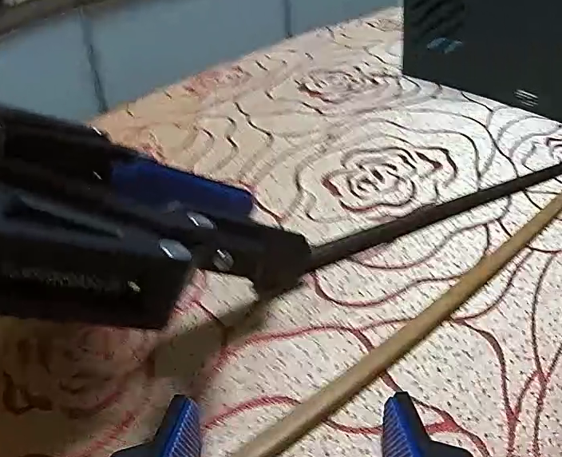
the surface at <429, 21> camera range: 328 millimetres
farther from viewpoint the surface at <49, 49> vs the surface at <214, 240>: The surface at <49, 49>
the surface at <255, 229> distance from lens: 150 millimetres
